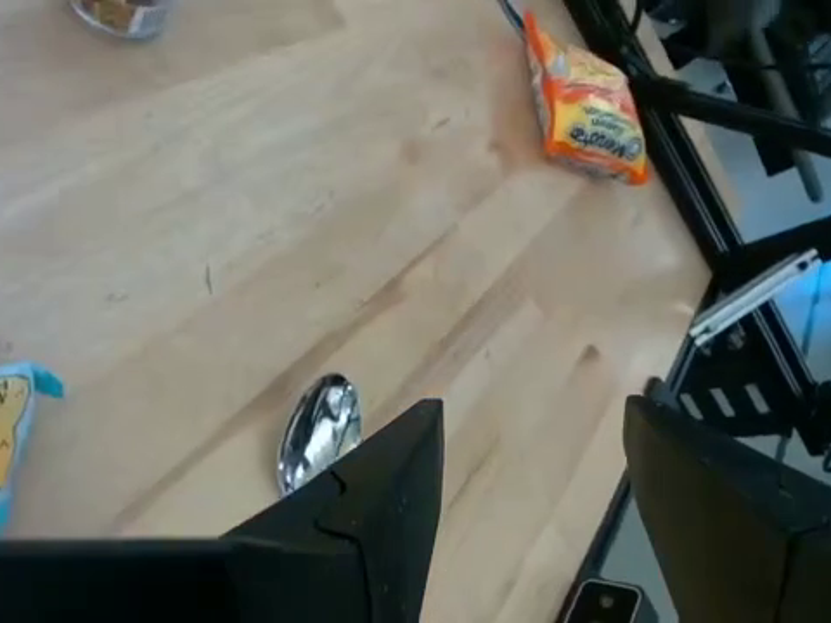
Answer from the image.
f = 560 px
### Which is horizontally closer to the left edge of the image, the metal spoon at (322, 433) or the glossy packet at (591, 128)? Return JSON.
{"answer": "the metal spoon"}

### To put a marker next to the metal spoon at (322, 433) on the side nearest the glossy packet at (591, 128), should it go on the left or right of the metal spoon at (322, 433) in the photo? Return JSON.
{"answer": "right"}

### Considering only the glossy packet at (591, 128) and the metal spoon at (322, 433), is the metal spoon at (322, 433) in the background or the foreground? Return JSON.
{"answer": "the foreground"}

